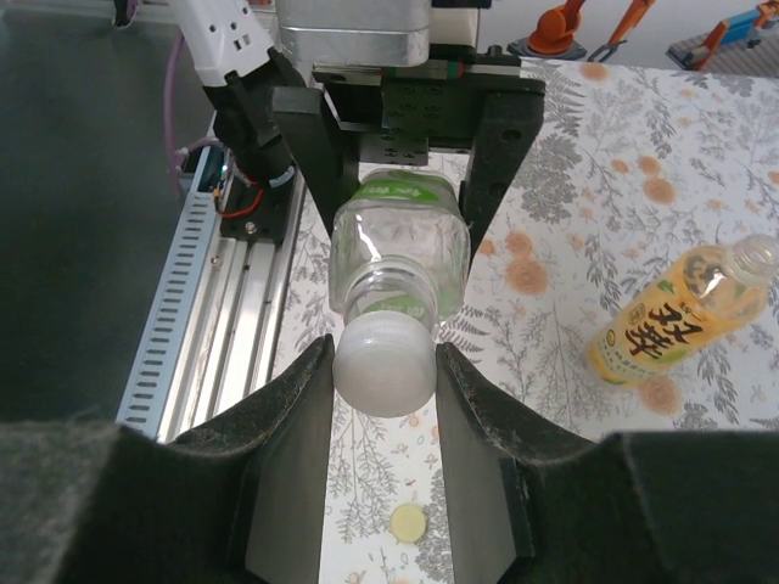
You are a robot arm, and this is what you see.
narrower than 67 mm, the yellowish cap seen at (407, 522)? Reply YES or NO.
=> YES
